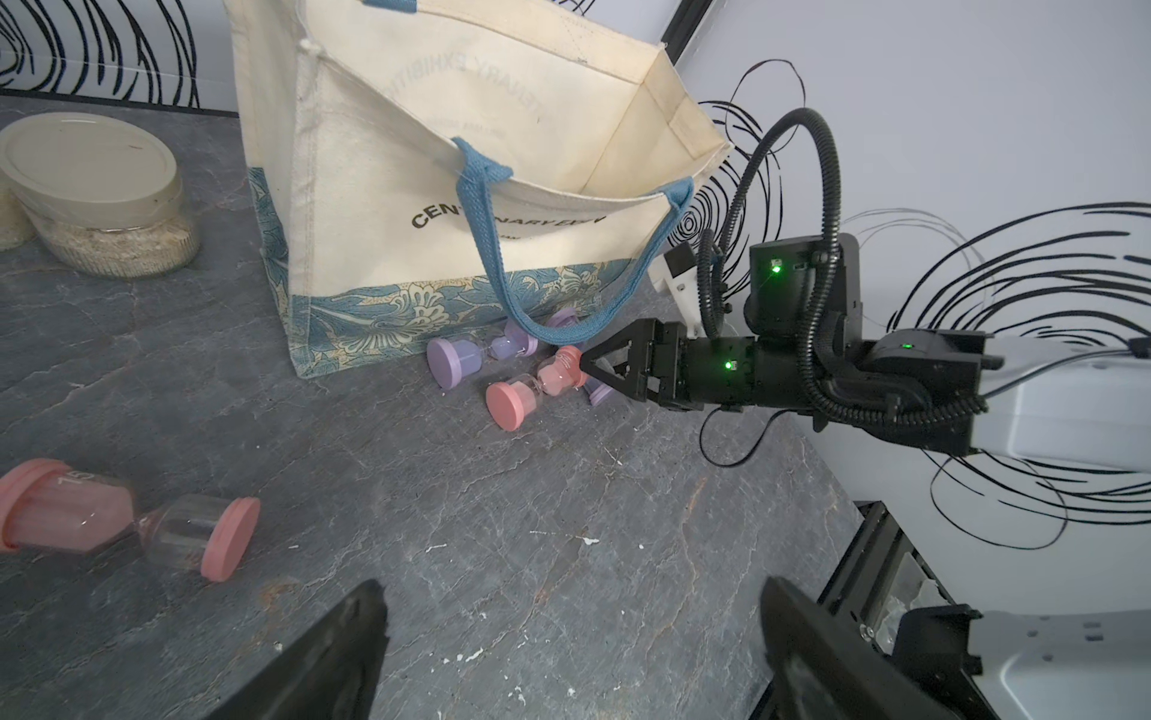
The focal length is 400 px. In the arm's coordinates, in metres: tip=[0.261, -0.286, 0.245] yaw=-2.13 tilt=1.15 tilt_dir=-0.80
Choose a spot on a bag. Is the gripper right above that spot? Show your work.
Bag: at (429, 188)
Where the gripper would land: (403, 645)
Offset right in the image ~ -0.060 m, after correcting for the viewing angle (in raw pixels, the point is right of the landing spot)
Offset up in the image ~ 0.214 m
Image right, in the arm's axes = (cos(yaw), sin(yaw)) = (cos(-2.13), sin(-2.13)) = (-0.531, -0.848)
Image up, in the arm's axes = (-sin(yaw), cos(yaw)) = (0.848, -0.531)
Move = offset right * image right + offset up * image up = -0.060 * (-0.531, -0.848) + 0.214 * (0.848, -0.531) = (0.213, -0.063) m
Target = tip + move = (0.261, -0.286) + (0.213, -0.063) = (0.474, -0.349) m
Length of the move = sqrt(0.213**2 + (-0.063)**2) = 0.222 m
Lined up (within 0.02 m)? 0.222 >= 0.02, so no
